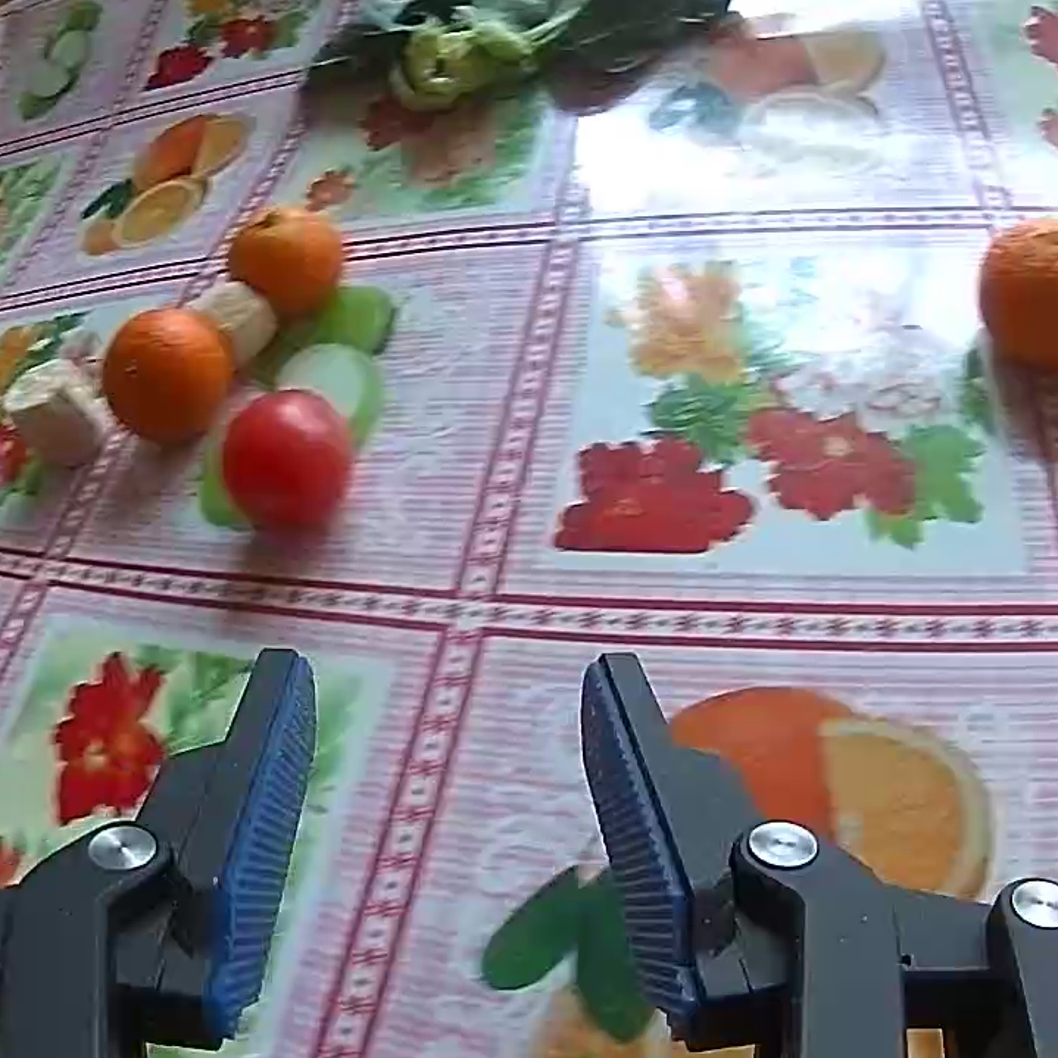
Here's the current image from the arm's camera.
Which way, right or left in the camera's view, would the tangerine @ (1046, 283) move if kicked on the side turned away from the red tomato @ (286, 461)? left
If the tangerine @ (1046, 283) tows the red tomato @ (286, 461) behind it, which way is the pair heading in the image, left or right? right
